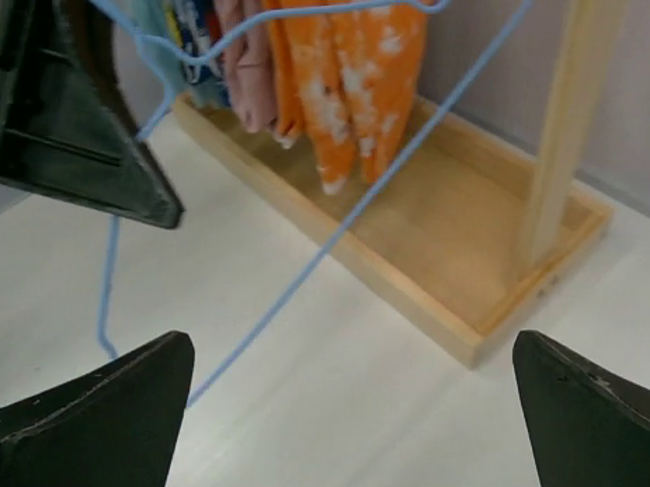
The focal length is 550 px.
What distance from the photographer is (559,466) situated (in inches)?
4.41

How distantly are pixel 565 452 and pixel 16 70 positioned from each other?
10.11 inches

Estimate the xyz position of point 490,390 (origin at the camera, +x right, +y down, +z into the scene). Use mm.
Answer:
(164, 146, 528)

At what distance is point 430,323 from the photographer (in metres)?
0.55

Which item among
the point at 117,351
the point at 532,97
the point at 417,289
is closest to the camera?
the point at 417,289

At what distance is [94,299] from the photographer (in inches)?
26.34

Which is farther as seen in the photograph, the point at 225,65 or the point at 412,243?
the point at 412,243

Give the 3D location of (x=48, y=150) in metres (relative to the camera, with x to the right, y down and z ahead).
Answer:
(-0.126, -0.042, 0.261)

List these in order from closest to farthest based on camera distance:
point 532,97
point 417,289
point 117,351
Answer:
point 417,289, point 117,351, point 532,97

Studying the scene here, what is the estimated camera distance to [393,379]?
0.55m

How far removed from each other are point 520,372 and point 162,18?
1.888 feet

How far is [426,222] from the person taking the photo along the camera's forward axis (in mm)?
665

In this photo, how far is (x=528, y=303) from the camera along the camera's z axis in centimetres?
54.9

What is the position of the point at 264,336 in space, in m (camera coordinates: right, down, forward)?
(-0.065, 0.102, 0.605)

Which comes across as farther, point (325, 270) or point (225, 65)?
point (325, 270)

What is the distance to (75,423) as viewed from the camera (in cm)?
8.9

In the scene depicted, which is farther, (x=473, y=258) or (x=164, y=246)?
(x=164, y=246)

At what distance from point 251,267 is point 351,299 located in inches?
5.17

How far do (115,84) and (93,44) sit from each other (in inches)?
0.82

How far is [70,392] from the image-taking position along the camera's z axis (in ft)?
0.33

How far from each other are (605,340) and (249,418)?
37.2 centimetres

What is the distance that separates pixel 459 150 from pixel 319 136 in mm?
293

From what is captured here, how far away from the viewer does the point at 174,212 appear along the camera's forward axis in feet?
0.87
